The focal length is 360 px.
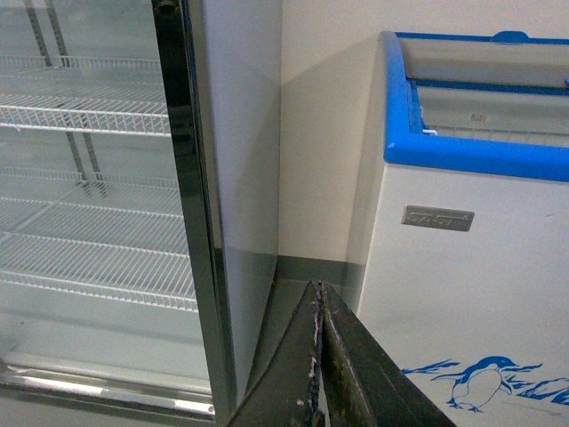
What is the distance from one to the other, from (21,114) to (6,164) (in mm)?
540

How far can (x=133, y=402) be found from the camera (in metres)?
0.718

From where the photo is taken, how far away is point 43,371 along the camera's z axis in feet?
2.494

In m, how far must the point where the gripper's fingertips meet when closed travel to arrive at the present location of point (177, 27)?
0.322

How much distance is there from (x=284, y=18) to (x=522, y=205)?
0.608m

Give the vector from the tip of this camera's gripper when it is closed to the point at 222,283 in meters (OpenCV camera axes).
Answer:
(-0.101, 0.075, 0.429)

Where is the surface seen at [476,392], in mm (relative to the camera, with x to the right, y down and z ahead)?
(278, 252, 508)

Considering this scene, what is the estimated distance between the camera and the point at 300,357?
69mm

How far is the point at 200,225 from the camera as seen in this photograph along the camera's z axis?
0.457 metres

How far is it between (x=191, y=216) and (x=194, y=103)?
0.475 feet

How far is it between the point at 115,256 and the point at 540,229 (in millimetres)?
713

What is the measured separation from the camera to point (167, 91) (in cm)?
36.5

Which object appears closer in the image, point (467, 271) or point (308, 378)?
point (308, 378)

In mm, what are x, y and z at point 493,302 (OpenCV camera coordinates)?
(248, 100, 417)

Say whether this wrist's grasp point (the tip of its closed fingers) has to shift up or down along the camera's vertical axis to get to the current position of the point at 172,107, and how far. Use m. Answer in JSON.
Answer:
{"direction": "up", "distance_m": 0.139}

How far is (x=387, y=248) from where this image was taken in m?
0.406

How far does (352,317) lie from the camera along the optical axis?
0.082 m

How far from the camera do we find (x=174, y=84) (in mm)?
361

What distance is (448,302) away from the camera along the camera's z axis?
1.407 feet

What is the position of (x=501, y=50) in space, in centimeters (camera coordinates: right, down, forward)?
(38.2, -29.5, 61.7)

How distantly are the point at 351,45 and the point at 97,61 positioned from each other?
1.753 feet

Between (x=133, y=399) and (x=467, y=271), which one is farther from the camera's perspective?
(x=133, y=399)

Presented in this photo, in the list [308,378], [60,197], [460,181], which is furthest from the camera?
[60,197]

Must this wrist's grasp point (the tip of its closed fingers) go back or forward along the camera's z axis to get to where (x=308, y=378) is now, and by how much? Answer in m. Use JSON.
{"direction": "back", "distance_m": 0.037}

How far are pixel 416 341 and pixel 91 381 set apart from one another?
67.6 centimetres

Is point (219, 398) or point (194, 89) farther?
point (219, 398)

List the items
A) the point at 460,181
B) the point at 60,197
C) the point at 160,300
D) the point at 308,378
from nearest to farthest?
1. the point at 308,378
2. the point at 460,181
3. the point at 160,300
4. the point at 60,197
